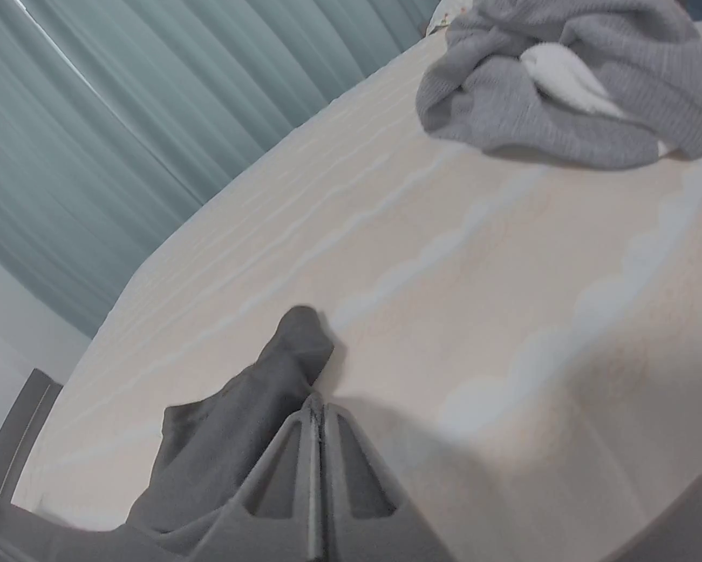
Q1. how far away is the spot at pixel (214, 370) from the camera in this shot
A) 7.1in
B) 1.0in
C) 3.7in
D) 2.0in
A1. A

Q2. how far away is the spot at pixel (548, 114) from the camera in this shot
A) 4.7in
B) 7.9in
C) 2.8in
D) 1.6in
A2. A

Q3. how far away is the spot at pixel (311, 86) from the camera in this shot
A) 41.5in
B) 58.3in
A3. A

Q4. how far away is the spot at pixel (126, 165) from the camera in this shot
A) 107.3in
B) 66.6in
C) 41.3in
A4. C

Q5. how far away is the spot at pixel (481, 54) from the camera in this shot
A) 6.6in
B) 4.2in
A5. A

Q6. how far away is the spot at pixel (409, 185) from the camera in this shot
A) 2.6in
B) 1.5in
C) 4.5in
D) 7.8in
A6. D

